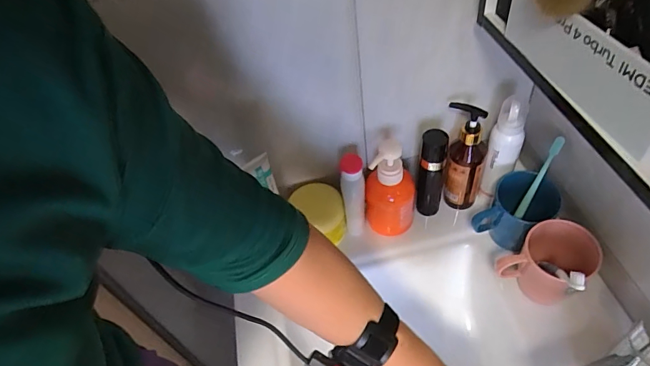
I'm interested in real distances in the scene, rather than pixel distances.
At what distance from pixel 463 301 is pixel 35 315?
53.9cm

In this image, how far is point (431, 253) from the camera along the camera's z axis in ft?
2.04

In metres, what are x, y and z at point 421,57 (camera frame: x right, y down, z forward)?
(0.129, -0.168, 0.559)

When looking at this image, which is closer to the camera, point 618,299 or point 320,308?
point 320,308

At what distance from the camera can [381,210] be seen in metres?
0.61

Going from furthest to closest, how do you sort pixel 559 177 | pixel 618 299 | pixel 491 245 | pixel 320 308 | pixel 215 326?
pixel 215 326 > pixel 491 245 > pixel 559 177 > pixel 618 299 > pixel 320 308

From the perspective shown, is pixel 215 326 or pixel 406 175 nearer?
pixel 406 175

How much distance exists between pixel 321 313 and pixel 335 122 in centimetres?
24.7

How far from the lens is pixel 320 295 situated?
1.281 feet

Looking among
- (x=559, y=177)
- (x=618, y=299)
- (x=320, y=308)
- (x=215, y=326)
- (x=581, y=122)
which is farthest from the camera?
(x=215, y=326)

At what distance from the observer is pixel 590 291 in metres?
0.52

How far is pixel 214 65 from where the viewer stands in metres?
0.53

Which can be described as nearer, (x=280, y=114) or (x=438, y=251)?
(x=280, y=114)

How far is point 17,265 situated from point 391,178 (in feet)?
1.47

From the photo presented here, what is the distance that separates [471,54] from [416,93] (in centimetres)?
9.7

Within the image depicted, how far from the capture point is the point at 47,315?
194 mm

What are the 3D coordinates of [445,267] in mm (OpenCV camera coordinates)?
(181, 126, 614)

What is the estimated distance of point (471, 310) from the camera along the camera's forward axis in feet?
1.95

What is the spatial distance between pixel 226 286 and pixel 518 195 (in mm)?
425

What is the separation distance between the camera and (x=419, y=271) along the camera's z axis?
0.62 meters

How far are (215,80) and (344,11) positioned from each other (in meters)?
0.19

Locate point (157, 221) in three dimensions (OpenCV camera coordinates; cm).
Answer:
(-10.0, 2.3, 25.6)

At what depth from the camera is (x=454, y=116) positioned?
0.60m
